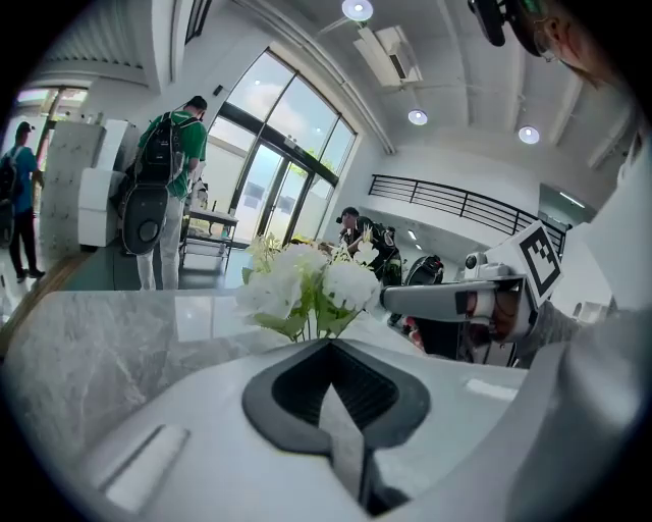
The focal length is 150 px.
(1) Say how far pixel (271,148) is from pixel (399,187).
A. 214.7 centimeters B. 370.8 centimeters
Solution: B.
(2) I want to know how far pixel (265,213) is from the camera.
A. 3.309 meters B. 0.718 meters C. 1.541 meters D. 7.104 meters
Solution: A.
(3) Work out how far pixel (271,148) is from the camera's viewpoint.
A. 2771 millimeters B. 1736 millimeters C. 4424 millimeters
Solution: A.
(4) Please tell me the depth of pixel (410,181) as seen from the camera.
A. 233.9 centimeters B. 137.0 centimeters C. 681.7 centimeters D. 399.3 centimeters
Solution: D.
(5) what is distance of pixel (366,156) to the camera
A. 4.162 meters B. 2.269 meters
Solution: A.
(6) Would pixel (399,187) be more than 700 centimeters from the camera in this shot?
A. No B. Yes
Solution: A.
